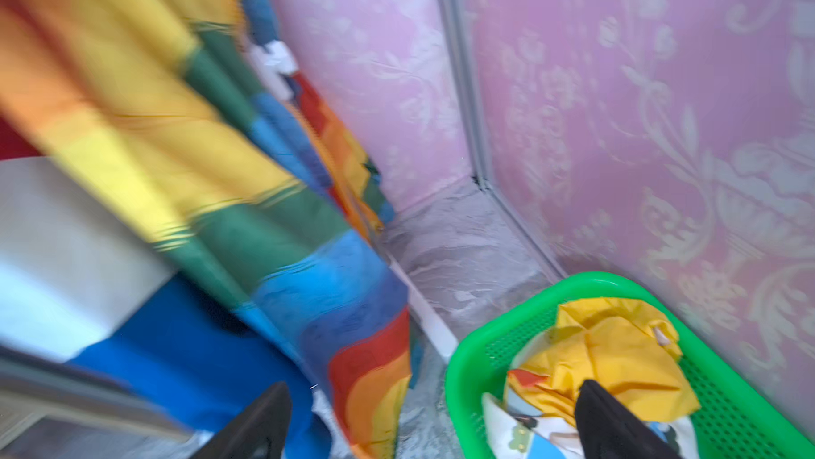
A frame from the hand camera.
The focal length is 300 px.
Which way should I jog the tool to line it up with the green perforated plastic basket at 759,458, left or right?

right

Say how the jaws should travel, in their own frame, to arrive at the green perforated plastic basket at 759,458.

Right 30.9 cm, down 21.9 cm and forward 10.2 cm.

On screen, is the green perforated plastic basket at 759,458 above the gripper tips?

No.

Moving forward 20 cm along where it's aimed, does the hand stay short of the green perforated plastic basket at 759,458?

No.

